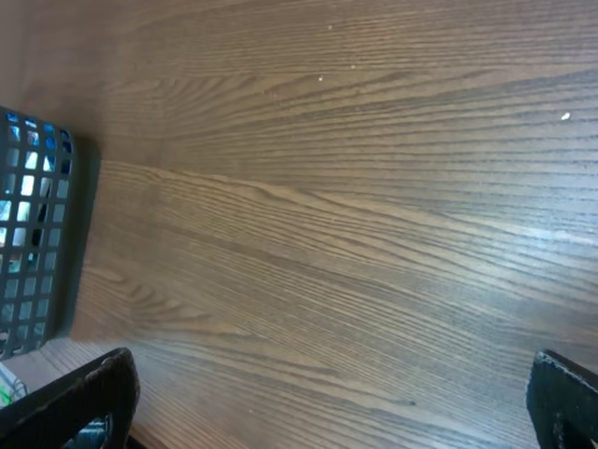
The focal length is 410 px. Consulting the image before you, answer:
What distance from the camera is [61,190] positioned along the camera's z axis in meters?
0.613

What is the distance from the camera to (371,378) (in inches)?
14.20

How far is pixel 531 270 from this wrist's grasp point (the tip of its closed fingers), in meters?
0.254

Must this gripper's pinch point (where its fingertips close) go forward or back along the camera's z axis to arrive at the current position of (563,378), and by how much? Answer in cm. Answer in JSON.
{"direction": "back", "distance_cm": 1.9}

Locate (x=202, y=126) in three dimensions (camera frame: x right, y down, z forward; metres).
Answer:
(-0.121, -0.124, 0.520)

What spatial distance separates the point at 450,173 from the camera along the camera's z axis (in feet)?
1.074

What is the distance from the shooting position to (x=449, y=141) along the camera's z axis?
33.0 cm

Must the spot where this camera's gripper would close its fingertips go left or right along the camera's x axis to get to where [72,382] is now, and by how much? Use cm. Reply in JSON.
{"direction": "left", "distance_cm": 4.9}

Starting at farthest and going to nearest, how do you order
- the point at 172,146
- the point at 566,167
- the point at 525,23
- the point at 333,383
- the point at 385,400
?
1. the point at 172,146
2. the point at 333,383
3. the point at 385,400
4. the point at 525,23
5. the point at 566,167

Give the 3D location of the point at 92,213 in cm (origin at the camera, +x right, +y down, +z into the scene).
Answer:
(-32.7, -1.7, 66.8)

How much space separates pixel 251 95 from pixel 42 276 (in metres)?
0.432

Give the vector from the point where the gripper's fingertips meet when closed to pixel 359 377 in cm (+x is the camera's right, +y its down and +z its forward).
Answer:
(4.9, 10.6, 27.3)

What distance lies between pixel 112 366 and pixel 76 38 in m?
0.824

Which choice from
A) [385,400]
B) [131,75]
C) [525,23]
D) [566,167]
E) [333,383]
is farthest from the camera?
[131,75]

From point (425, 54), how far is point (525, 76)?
0.088 meters

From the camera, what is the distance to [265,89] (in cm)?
45.9

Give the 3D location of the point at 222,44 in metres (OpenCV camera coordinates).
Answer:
(-0.094, -0.223, 0.507)

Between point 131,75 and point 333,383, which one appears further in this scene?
point 131,75

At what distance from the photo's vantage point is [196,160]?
523mm

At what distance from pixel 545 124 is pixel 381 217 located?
0.490 feet

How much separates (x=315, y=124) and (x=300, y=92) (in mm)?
42

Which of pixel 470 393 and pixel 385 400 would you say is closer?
pixel 470 393

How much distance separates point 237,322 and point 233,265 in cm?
6.5

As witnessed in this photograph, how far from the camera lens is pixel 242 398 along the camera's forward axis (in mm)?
452

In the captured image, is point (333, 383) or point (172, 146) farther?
point (172, 146)

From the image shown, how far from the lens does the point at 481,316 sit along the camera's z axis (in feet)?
1.005

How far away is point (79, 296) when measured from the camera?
67.8 cm
